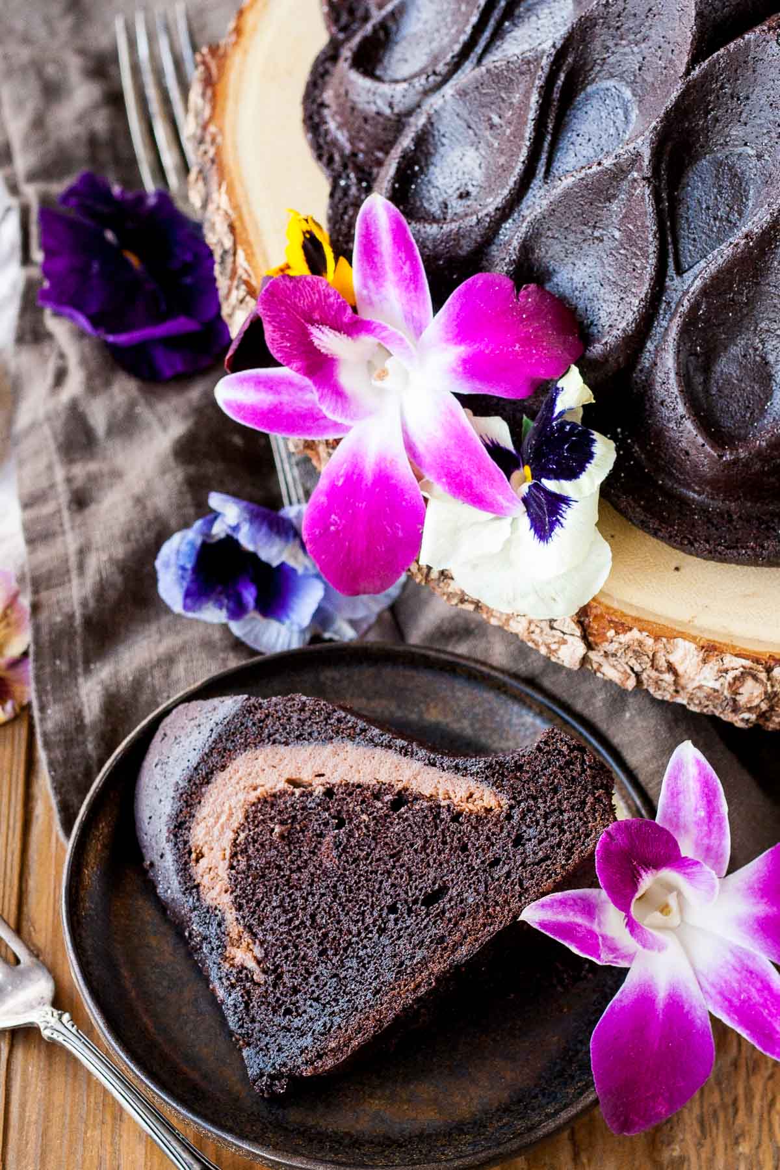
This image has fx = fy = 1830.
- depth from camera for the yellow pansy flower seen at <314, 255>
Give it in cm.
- 41.5 cm
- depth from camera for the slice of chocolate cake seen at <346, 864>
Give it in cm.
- 40.7 cm
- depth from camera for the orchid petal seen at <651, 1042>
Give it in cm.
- 38.1 cm
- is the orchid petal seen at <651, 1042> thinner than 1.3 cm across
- no
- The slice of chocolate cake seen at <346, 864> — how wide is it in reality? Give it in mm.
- 76 mm
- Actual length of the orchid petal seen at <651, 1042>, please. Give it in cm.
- 4.1 cm
